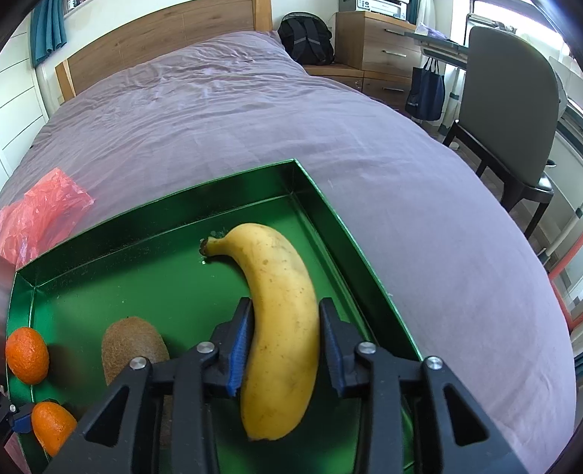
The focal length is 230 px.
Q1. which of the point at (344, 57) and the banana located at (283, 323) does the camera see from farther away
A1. The point at (344, 57) is further.

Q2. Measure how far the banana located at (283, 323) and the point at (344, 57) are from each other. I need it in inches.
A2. My estimate is 65.2 in.

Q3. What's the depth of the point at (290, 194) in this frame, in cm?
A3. I'd say 17.3 cm.

